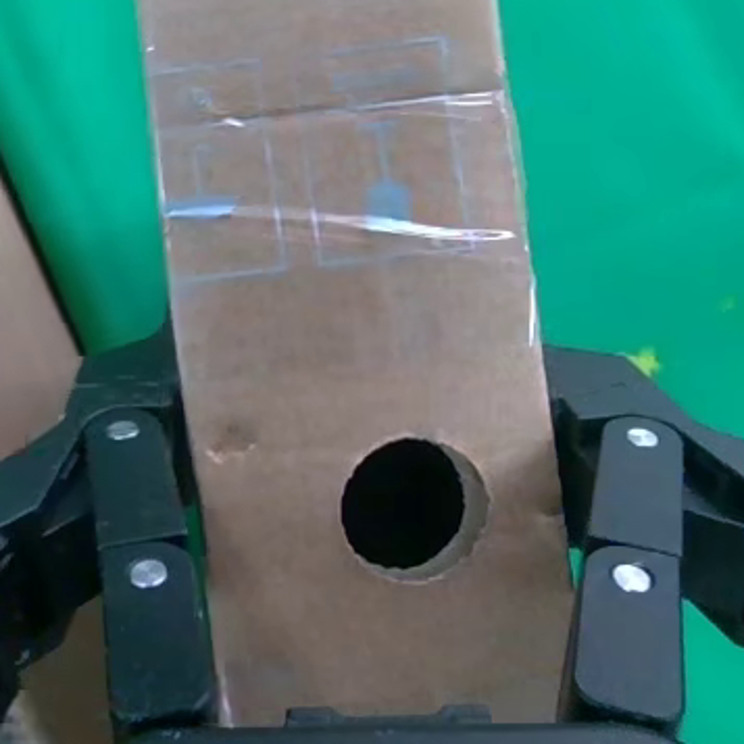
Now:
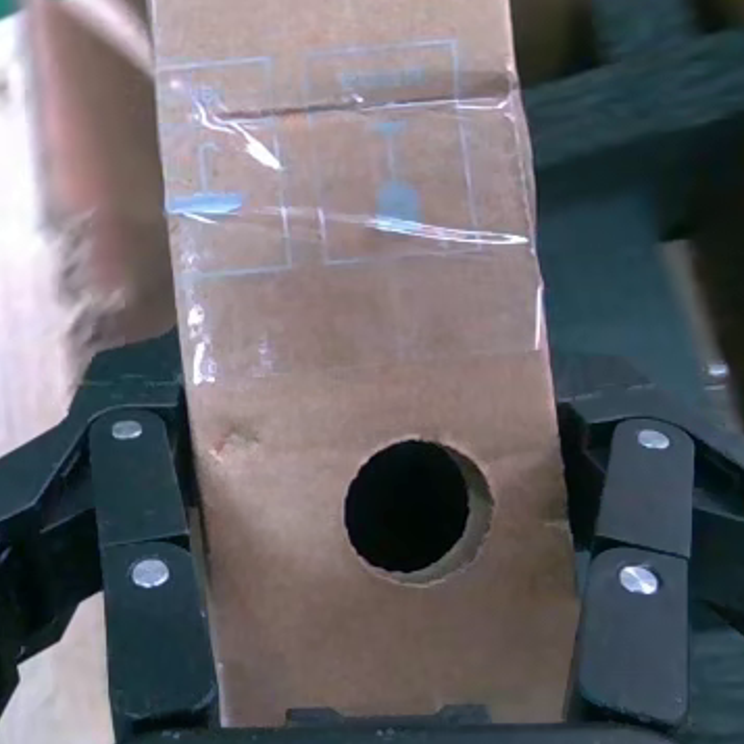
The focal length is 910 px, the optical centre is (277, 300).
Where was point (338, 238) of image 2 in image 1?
moved
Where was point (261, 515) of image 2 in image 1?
moved
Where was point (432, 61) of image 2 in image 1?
moved
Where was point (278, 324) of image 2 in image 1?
moved
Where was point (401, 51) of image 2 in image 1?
moved
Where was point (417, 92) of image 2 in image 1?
moved
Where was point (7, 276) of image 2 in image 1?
out of view
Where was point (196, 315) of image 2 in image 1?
moved
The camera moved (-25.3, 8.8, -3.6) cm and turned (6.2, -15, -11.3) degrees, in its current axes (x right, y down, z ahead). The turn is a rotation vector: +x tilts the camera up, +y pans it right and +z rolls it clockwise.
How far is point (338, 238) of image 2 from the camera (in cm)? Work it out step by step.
Same point in image 1: it moved, so can't triangulate
Depth by eye ≈ 13.2 cm
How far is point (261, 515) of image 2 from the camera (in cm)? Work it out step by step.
Same point in image 1: it moved, so can't triangulate
Depth by eye ≈ 13.0 cm
